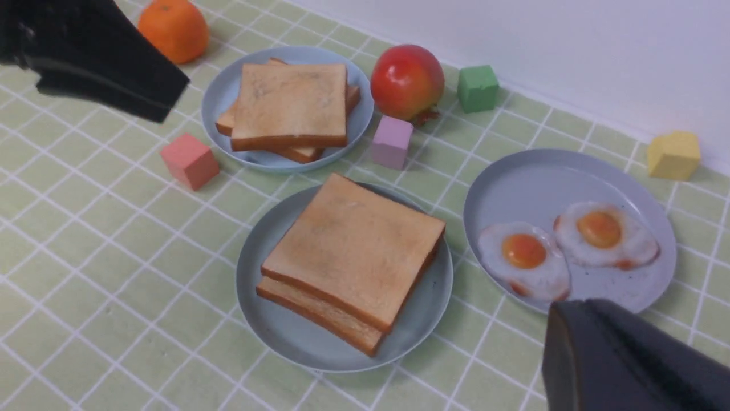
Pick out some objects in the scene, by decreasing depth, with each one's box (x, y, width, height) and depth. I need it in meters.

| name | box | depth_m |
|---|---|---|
| light blue plate | [201, 46, 173, 127] | 0.593 |
| orange fruit | [137, 0, 72, 65] | 0.588 |
| green cube | [457, 65, 42, 48] | 0.556 |
| toast slice | [216, 58, 145, 105] | 0.546 |
| toast slice | [231, 63, 116, 88] | 0.538 |
| gray plate | [463, 149, 213, 164] | 0.516 |
| red pomegranate | [371, 44, 74, 81] | 0.514 |
| purple cube | [370, 116, 43, 54] | 0.511 |
| yellow cube | [647, 131, 54, 50] | 0.500 |
| red cube | [160, 133, 60, 58] | 0.498 |
| fried egg | [554, 202, 106, 68] | 0.474 |
| fried egg | [477, 221, 93, 80] | 0.461 |
| gray plate | [236, 183, 217, 190] | 0.427 |
| toast slice | [261, 173, 184, 160] | 0.427 |
| toast slice | [256, 276, 130, 81] | 0.409 |

